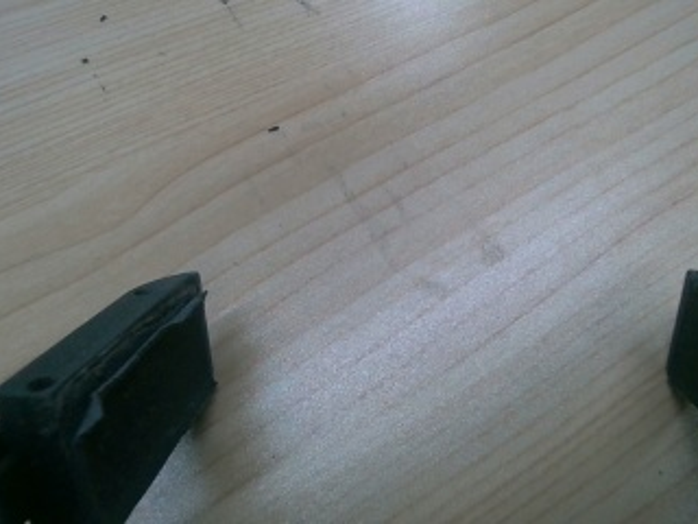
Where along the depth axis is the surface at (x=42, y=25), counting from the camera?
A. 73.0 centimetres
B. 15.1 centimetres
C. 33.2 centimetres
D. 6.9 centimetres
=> B. 15.1 centimetres
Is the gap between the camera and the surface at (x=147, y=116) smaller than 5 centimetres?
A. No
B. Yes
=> A. No
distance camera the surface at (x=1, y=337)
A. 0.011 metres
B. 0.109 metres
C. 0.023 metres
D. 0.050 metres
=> B. 0.109 metres
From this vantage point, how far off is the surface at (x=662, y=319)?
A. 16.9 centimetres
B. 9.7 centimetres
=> B. 9.7 centimetres
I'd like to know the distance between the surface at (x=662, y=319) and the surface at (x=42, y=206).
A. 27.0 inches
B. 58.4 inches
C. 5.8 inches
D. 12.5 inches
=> C. 5.8 inches
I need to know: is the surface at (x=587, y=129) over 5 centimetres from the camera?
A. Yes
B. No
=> A. Yes
